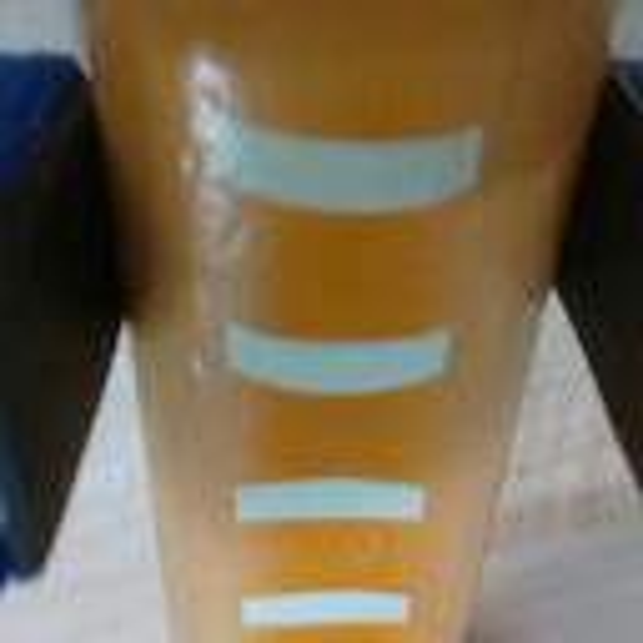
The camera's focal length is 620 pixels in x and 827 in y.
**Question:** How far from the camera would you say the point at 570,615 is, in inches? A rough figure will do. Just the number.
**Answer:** 5

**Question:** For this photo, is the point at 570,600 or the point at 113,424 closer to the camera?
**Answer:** point at 113,424

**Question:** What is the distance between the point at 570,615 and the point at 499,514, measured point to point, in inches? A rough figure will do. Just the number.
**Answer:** 1

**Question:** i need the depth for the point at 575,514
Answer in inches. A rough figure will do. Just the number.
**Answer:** 4

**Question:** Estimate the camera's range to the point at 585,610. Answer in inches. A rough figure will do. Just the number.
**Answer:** 5

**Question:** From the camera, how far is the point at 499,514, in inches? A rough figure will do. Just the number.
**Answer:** 4

